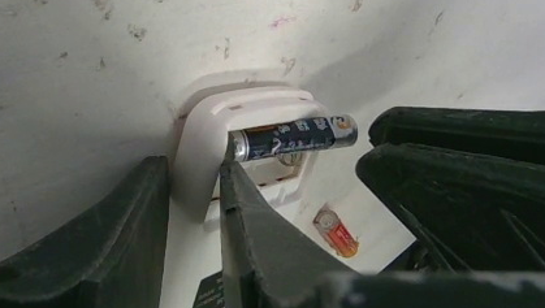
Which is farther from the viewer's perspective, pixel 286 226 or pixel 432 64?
pixel 432 64

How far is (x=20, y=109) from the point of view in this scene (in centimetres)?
10.8

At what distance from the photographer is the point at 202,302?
20.5 cm

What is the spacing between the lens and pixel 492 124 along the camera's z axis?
0.161 meters

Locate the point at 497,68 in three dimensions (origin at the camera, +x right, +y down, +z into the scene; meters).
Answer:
(0.141, -0.055, 0.368)

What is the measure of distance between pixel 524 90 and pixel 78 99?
0.415 m

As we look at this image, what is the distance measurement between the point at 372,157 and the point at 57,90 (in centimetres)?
8.5

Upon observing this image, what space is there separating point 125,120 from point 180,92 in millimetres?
18

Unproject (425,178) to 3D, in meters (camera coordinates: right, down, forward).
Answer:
(0.039, 0.006, 0.152)

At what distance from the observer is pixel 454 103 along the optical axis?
33.3cm

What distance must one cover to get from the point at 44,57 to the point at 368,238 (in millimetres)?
249

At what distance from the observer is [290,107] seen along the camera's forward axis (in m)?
0.161

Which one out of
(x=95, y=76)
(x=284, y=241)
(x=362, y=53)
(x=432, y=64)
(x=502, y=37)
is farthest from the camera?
(x=502, y=37)

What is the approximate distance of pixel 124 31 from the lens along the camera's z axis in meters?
0.120

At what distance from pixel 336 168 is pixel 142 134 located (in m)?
0.122

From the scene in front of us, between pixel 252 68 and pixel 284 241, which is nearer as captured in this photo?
pixel 284 241

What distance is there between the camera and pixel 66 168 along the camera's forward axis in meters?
0.126

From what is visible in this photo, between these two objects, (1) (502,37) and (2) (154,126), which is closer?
(2) (154,126)

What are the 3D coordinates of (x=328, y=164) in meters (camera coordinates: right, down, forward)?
(0.022, 0.004, 0.238)

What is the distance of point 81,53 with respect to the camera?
4.48 inches

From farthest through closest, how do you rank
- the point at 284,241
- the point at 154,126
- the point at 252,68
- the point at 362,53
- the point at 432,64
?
the point at 432,64, the point at 362,53, the point at 252,68, the point at 154,126, the point at 284,241

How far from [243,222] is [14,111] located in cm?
5.2

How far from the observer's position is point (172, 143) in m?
0.152
